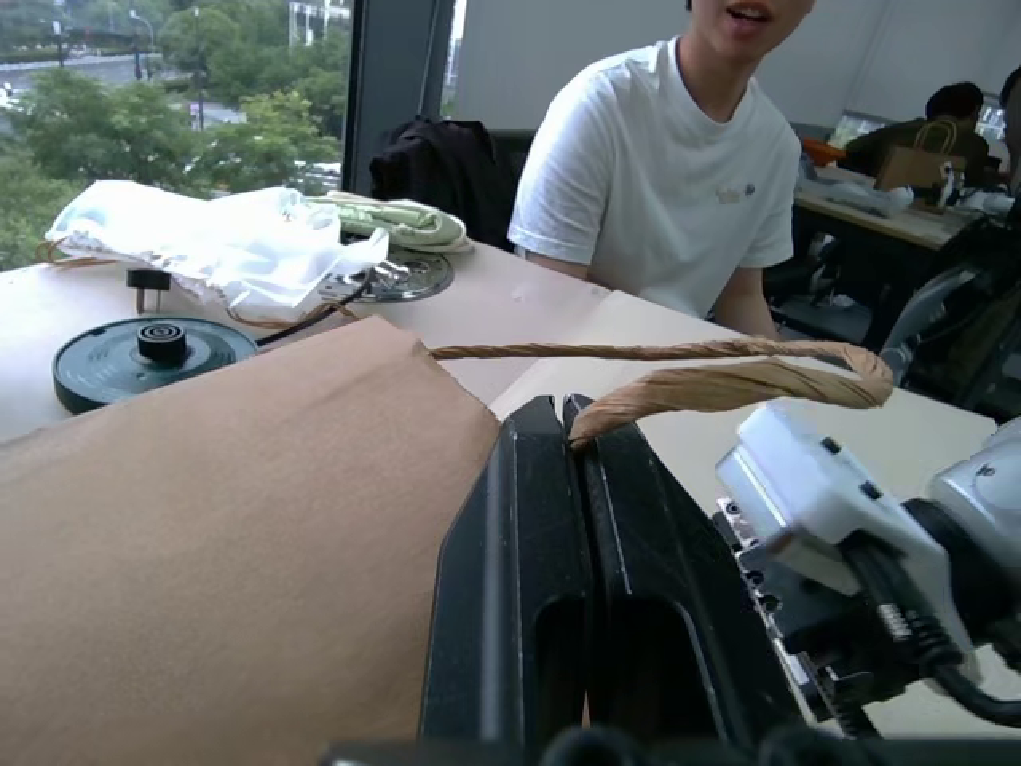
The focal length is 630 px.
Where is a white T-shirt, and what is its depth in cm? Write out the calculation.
Location: (669, 176)
Opposite edges: (545, 120), (790, 230)
Size in pixels = √((790 − 545)² + (230 − 120)²) = 269 px
Physical size ≈ 39.6 cm
Depth = focal length × physical size / size in pixels = 630 × 39.6 / 269 = 92.7 cm
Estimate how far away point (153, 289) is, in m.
0.51
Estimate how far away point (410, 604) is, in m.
0.09
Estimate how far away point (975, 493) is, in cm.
20.4
